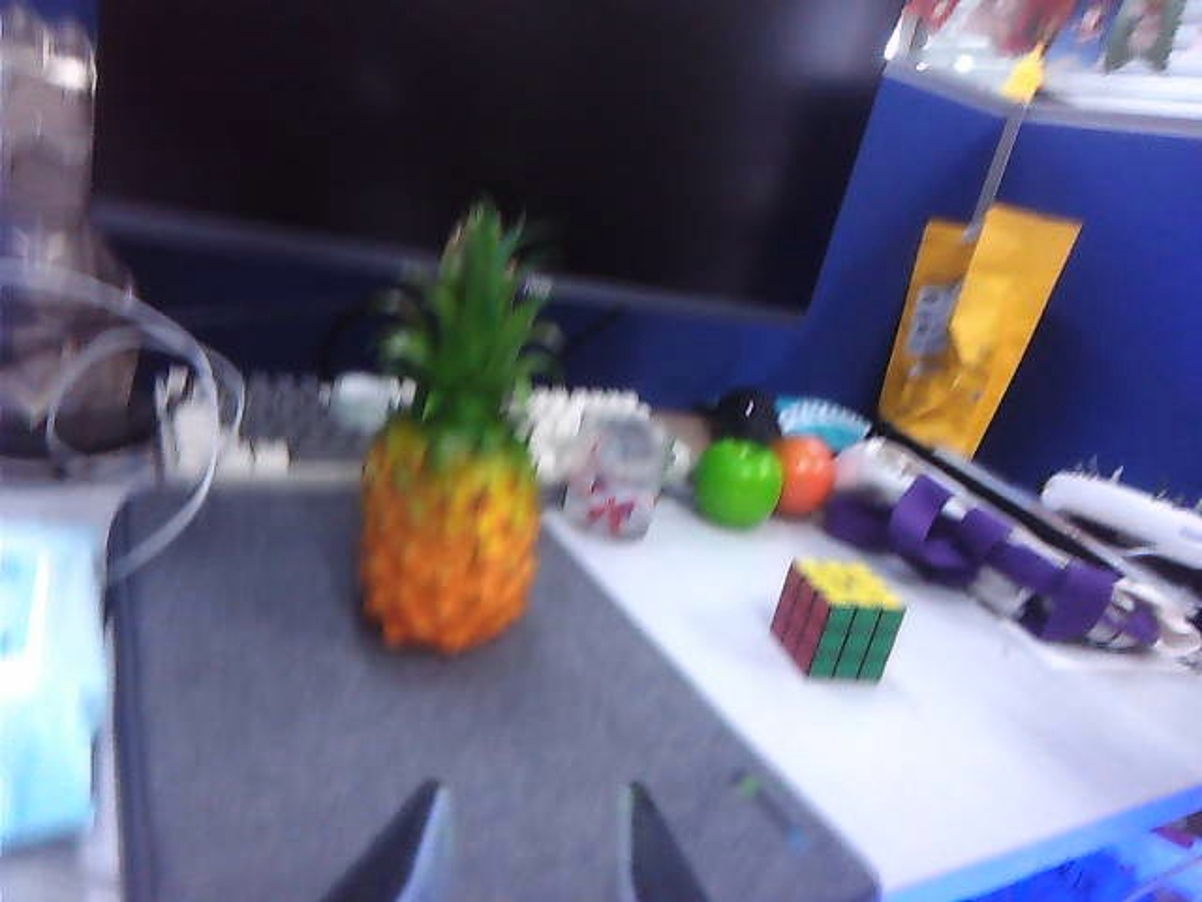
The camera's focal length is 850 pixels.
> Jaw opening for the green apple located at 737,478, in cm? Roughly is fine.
about 8 cm
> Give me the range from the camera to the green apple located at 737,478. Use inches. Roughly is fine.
about 29 in
